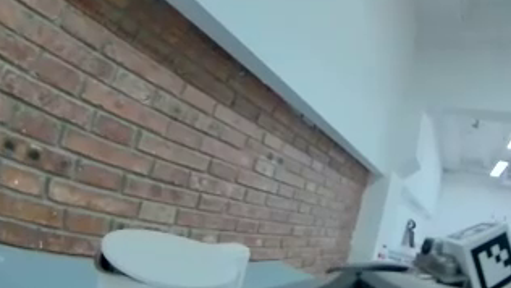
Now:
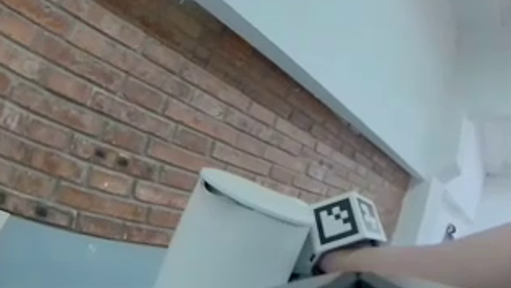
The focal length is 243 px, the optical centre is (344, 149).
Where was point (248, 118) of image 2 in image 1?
[181, 104]
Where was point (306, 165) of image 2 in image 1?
[252, 160]
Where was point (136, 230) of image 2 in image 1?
[53, 237]
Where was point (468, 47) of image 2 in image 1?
[428, 42]
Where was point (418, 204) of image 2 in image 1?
[377, 201]
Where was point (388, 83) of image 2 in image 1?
[345, 72]
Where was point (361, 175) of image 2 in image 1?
[316, 171]
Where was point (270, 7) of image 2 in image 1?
out of view
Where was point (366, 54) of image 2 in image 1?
[321, 38]
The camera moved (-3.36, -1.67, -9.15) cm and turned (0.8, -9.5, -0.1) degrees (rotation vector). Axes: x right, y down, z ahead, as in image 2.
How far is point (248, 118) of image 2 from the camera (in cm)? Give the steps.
Same point in image 1: (181, 104)
Lens distortion: too large to triangulate
Estimated depth ≈ 77.1 cm
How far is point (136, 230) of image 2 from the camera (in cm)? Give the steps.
Same point in image 1: (53, 237)
Lens distortion: too large to triangulate
Estimated depth ≈ 51.4 cm
